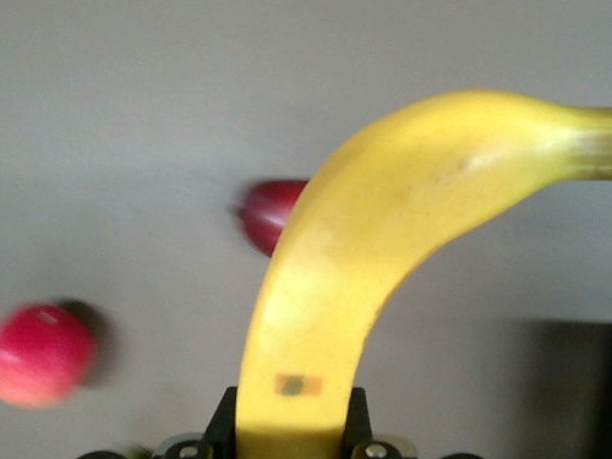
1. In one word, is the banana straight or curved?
Curved
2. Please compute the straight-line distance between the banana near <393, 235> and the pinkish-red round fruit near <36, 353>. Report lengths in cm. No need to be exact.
34
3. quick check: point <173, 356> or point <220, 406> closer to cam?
point <220, 406>
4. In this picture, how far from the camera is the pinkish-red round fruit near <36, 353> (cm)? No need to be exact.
35
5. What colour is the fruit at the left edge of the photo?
Pinkish red
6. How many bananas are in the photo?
There is one banana.
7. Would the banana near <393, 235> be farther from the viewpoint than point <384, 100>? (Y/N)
N
